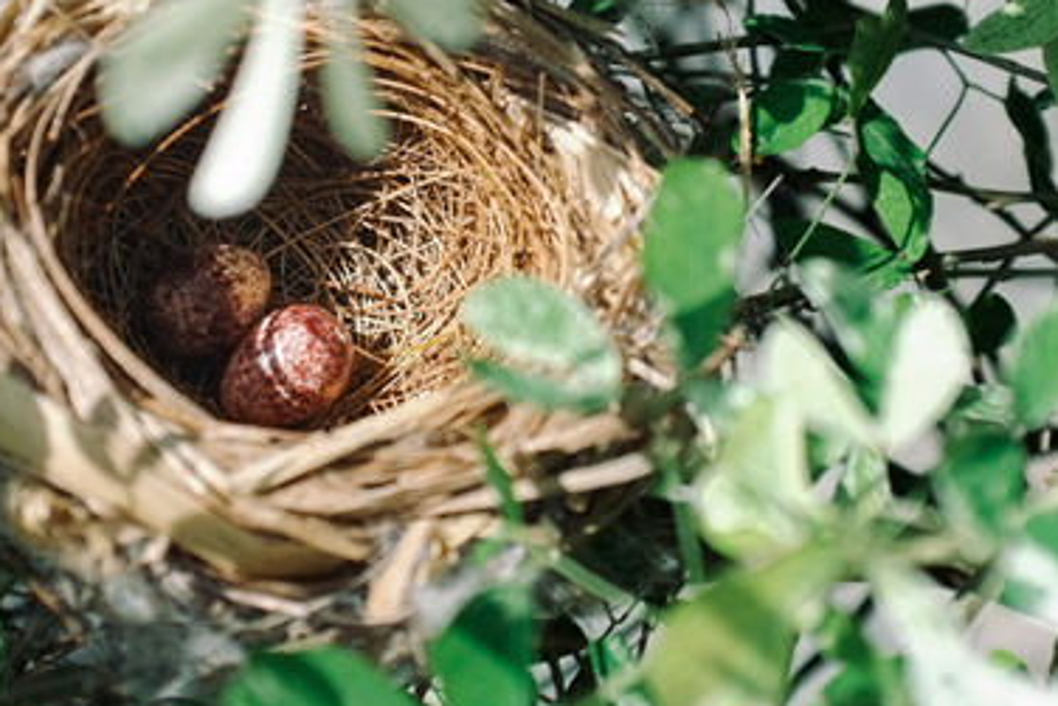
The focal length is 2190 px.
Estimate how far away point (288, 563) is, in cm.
27.4
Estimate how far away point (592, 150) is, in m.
0.315
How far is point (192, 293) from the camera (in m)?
0.382
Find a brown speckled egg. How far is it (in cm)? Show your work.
Position in the image: (288, 367)
Opposite edges: (226, 414), (344, 327)
Apparent size = sqrt((344 - 226)^2 + (414 - 327)^2) = 147 px
Real size ≈ 2.5 cm
Depth = focal length * real size / apparent size = 2190 * 2.5 / 147 = 37.2 cm
